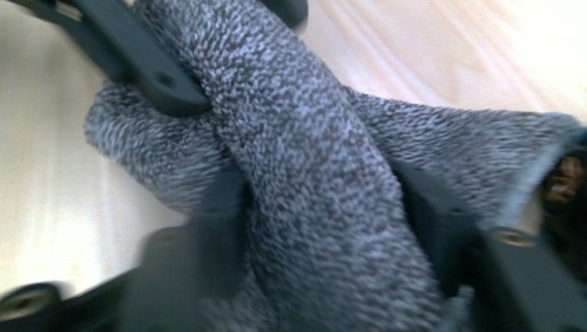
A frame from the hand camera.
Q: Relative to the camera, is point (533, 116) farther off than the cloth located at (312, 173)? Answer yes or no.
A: yes
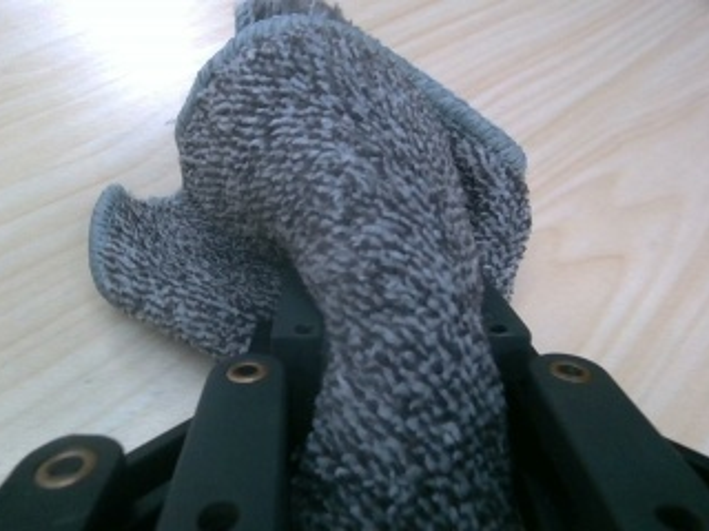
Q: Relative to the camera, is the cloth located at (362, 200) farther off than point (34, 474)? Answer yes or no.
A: yes
